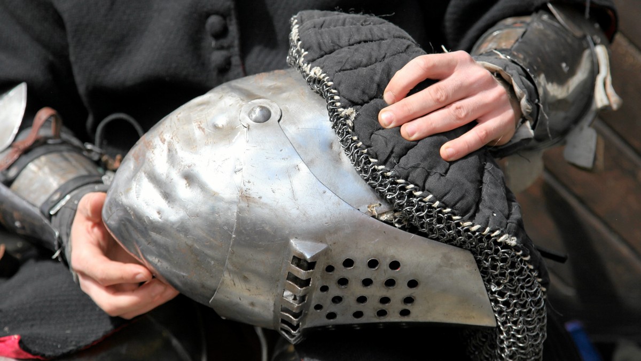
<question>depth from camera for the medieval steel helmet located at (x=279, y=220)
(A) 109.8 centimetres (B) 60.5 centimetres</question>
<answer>B</answer>
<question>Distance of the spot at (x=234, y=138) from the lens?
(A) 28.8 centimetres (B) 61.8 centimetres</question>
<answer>B</answer>
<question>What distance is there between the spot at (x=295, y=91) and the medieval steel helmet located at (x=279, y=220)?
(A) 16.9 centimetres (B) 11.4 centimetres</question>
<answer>B</answer>
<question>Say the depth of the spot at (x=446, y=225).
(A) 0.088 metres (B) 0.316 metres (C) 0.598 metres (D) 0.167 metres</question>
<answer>C</answer>
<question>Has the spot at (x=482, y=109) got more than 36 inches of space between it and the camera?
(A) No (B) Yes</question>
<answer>A</answer>
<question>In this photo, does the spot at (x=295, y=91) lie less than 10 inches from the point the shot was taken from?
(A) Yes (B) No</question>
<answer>B</answer>
